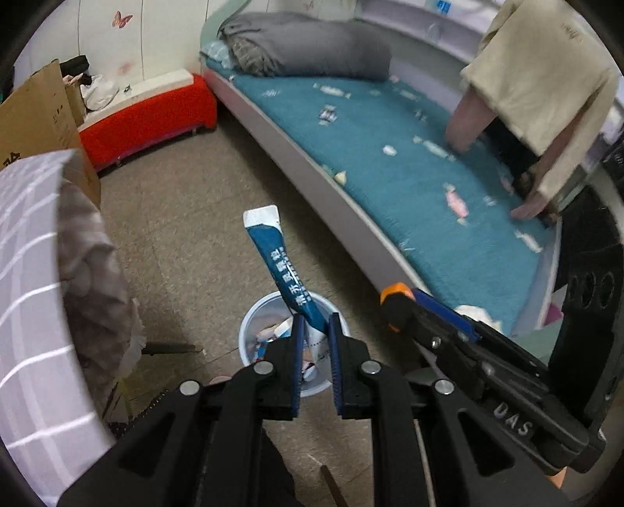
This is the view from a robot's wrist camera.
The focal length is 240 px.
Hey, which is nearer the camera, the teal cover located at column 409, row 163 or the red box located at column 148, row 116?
the teal cover
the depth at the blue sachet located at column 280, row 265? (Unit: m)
0.125 m
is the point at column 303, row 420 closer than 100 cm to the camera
yes
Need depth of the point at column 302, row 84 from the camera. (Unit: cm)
84.4 cm
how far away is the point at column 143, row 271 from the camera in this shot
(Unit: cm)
75.4 cm
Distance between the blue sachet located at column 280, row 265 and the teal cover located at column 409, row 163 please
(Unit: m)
0.668 m
